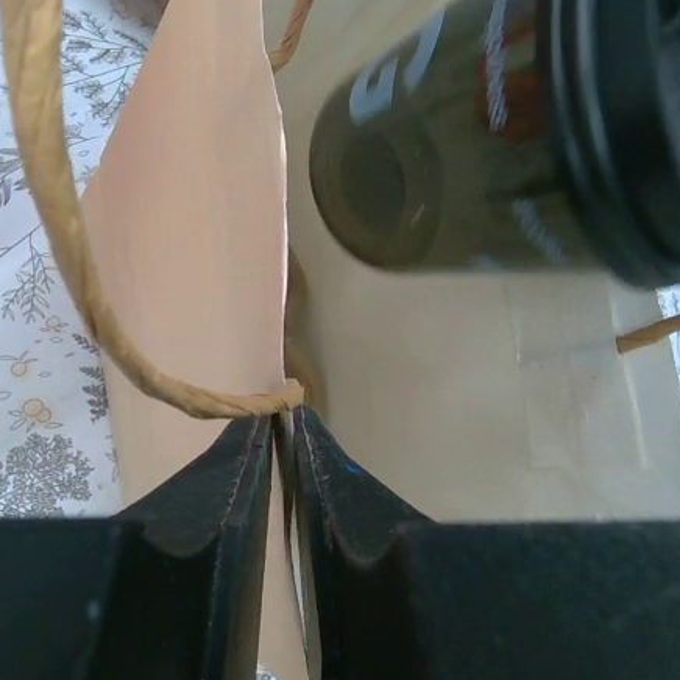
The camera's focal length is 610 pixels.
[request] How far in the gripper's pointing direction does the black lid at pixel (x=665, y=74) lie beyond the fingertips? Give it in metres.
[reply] 0.027 metres or so.
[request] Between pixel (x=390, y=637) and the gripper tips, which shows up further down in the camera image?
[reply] In the camera image, pixel (x=390, y=637) appears further down.
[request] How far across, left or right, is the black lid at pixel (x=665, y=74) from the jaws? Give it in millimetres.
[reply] Something like 70 millimetres to the right.
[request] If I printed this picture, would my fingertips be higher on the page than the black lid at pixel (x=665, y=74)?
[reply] No.
